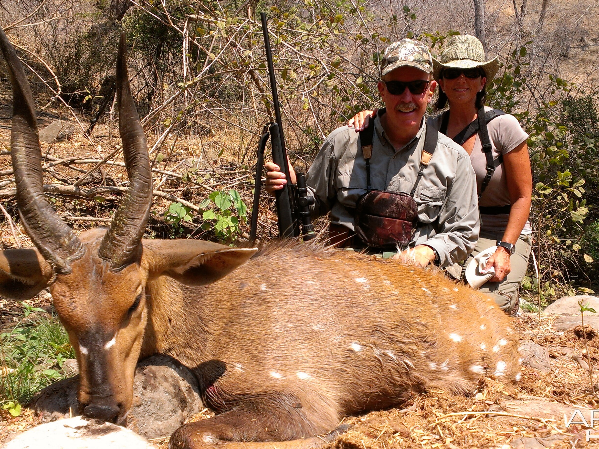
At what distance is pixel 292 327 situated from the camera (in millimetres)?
3871

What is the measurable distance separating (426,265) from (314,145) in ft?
15.5

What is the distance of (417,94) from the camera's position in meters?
4.92

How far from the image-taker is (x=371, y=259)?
14.7 ft

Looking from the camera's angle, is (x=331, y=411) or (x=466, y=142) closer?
(x=331, y=411)

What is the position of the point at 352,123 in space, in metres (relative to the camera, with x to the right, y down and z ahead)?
(0.49, -0.95, 5.44)

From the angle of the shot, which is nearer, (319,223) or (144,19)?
(319,223)

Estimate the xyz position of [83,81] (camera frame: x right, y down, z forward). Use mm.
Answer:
(-4778, -3170, 13111)

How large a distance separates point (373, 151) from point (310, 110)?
3.08m

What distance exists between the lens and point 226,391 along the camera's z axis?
3.65 m

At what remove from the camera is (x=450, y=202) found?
16.7 ft

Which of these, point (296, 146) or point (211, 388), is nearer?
point (211, 388)

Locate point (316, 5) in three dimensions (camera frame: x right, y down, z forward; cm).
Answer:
(26, -323, 859)

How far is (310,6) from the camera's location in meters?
7.31

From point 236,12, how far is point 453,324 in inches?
221

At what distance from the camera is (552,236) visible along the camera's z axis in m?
8.33

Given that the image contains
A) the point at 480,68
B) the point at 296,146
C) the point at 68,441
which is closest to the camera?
the point at 68,441

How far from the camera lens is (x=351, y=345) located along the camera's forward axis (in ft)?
13.0

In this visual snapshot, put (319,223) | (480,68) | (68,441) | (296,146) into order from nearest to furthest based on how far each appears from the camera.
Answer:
(68,441), (480,68), (319,223), (296,146)

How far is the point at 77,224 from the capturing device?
7939mm

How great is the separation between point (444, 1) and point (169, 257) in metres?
17.7

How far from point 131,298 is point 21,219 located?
0.70 meters

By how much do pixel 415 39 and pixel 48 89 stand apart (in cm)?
844
